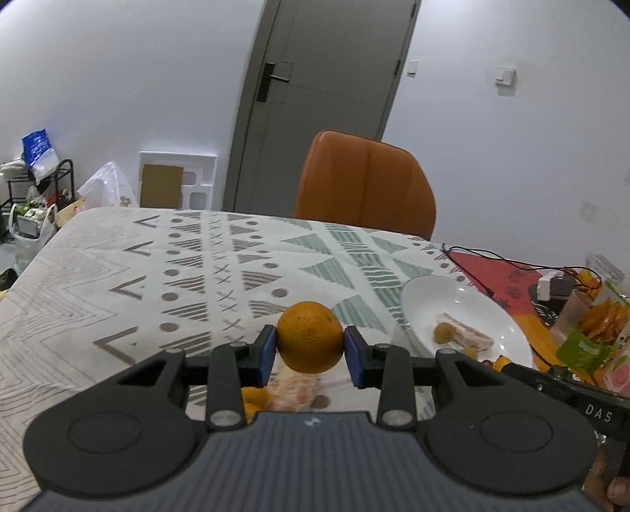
1. By how much does the camera's distance to pixel column 356, row 101 exceed its distance to pixel column 280, row 14?
39.5 cm
2. Depth estimate for pixel column 102, row 217, please.
38.7 cm
3. Guess how far pixel column 225, row 147 is from the lens.
150.7 cm
4. From the camera's point of view, which is nearer: pixel column 335, row 463 or pixel column 92, row 299?
Pixel column 335, row 463
5. Distance of pixel column 213, row 215 from the lens?
47.6 cm
